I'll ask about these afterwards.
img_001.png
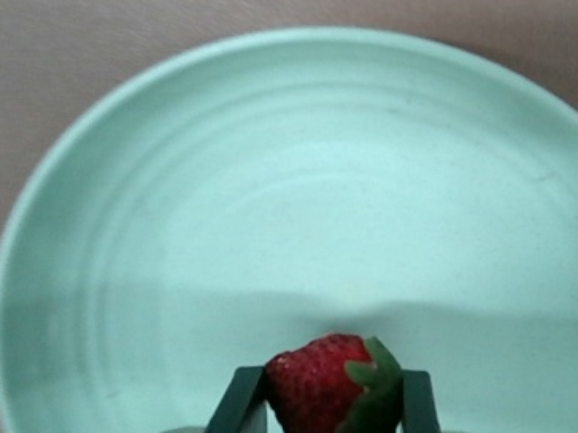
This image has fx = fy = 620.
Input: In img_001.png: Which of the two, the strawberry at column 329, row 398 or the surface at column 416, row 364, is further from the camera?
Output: surface at column 416, row 364
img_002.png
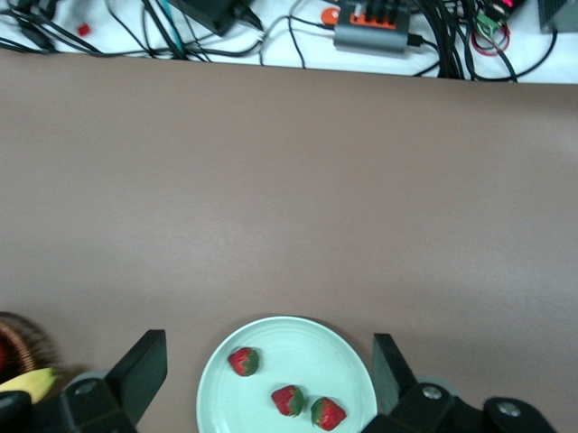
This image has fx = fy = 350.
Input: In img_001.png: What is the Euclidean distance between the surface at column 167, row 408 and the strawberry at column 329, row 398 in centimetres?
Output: 8.3
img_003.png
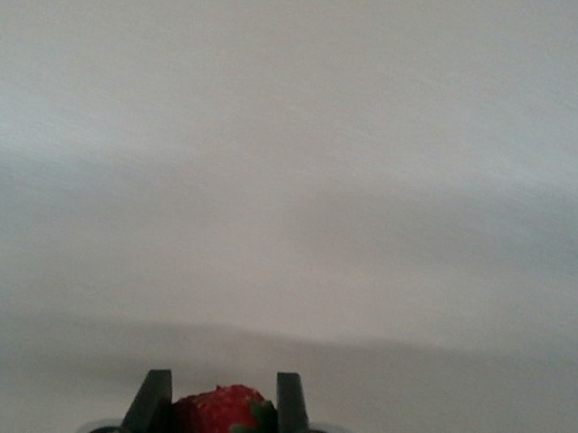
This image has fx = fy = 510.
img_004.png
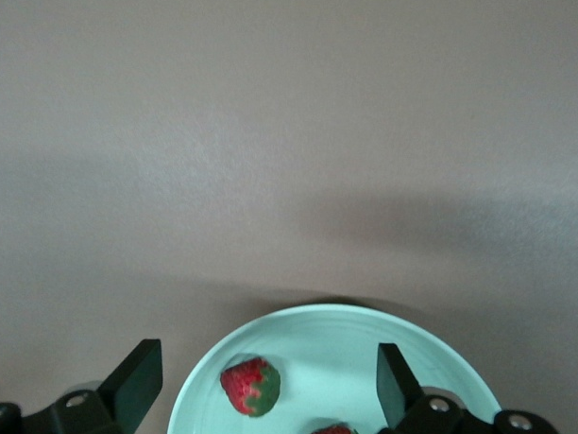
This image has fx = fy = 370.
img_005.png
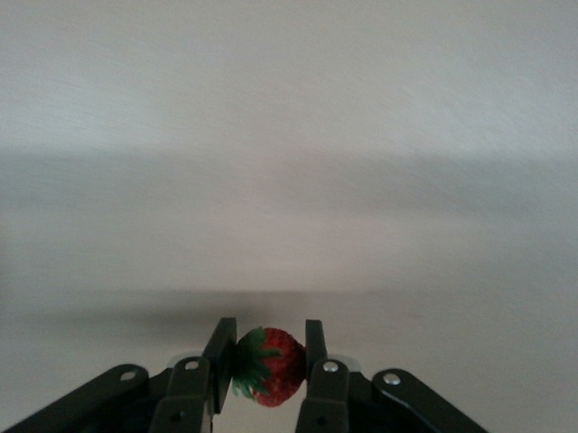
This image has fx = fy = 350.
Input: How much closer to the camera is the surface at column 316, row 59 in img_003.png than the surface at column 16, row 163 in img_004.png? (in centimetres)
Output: 4.1
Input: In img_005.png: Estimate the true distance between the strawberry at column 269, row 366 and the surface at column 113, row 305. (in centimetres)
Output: 10.1
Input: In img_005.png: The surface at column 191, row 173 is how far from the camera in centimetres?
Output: 18.1
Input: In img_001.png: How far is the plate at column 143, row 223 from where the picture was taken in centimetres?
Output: 18.8
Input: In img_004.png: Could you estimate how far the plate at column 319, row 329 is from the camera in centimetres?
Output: 21.9
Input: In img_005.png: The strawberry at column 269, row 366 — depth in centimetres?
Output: 14.7
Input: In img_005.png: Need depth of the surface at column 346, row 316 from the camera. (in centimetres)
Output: 19.8
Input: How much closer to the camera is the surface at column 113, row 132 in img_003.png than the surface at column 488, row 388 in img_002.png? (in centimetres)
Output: 18.0
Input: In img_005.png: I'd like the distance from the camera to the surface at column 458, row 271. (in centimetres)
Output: 19.5
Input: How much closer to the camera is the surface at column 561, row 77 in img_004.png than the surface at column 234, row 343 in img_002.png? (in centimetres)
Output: 20.6
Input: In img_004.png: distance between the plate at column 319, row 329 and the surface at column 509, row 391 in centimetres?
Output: 12.0
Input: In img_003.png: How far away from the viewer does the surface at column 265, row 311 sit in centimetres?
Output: 21.3
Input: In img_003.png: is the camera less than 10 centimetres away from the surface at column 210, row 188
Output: no
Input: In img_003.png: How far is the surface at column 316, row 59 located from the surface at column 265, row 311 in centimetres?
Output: 10.5
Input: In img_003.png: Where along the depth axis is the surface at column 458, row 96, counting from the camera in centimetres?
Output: 20.6
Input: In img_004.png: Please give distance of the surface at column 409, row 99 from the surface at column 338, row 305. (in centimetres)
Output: 12.5
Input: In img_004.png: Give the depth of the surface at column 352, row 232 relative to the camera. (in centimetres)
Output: 22.2
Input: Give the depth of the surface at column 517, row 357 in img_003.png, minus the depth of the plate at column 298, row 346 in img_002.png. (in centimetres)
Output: -19.8
